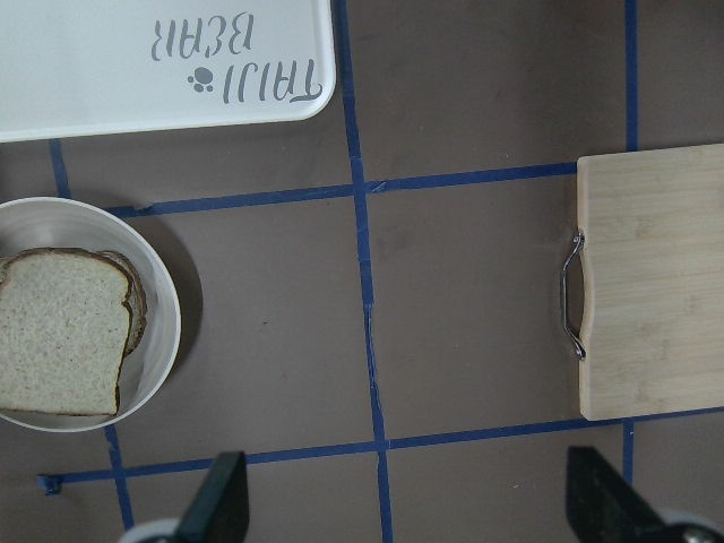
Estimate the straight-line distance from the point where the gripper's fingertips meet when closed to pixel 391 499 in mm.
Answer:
380

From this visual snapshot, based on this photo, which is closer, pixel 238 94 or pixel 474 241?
pixel 238 94

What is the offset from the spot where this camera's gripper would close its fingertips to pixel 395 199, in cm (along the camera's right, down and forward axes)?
(1.5, -11.9, 29.0)

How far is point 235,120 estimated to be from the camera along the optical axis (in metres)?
0.42

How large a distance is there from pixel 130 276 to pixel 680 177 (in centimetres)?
46.7

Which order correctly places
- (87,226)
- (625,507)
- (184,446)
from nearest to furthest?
(625,507), (87,226), (184,446)

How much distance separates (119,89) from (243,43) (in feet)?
0.35

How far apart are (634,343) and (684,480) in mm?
166

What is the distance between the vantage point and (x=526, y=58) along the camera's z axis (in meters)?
0.43

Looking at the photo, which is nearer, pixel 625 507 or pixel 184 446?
pixel 625 507

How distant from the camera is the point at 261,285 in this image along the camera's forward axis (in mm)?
459

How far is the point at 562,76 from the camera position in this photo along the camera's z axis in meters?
0.44

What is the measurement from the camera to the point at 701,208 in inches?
17.67

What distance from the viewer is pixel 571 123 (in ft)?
1.46

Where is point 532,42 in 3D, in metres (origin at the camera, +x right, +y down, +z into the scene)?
(0.138, -0.188, 0.431)

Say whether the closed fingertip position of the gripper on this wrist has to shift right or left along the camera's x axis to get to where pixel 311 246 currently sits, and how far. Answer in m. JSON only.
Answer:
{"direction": "left", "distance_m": 0.057}

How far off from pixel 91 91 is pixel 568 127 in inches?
15.50

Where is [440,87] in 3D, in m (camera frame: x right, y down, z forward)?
(0.063, -0.152, 0.435)

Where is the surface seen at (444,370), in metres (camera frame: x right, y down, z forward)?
(0.073, 0.090, 0.482)

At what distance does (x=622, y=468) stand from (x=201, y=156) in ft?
1.59

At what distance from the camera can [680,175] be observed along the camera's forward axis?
17.45 inches

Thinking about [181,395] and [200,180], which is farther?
[181,395]

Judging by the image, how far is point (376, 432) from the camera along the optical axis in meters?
0.49

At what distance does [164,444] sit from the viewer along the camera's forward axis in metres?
0.48

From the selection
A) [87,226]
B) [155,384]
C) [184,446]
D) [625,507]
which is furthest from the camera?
[184,446]

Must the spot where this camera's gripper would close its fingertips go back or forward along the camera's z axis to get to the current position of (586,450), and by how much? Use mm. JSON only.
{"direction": "back", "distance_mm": 21}

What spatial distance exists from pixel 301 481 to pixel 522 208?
1.057 ft
